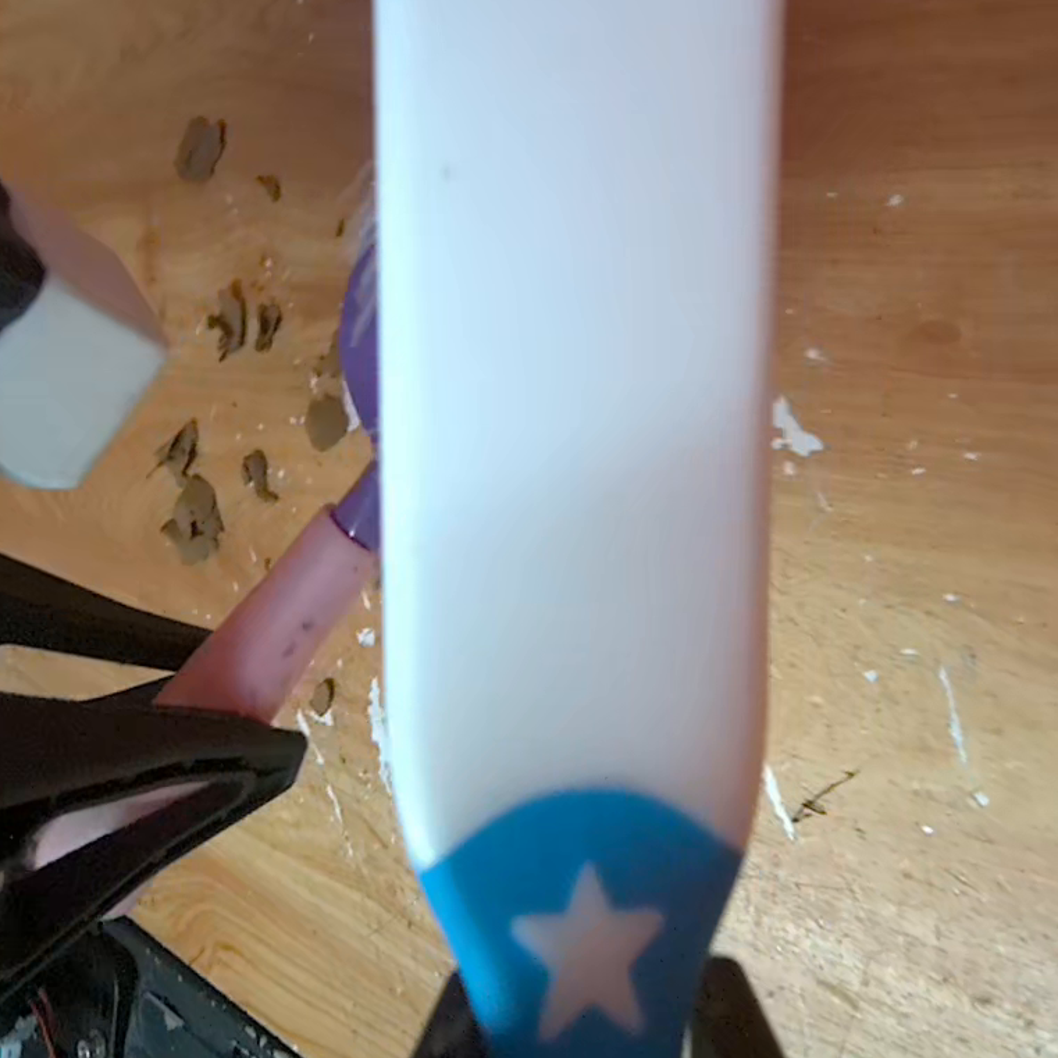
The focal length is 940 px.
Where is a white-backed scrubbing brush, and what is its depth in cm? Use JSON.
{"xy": [579, 248], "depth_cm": 6.3}
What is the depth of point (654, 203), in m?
0.063
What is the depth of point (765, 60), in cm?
6.3
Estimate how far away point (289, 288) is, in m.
0.373
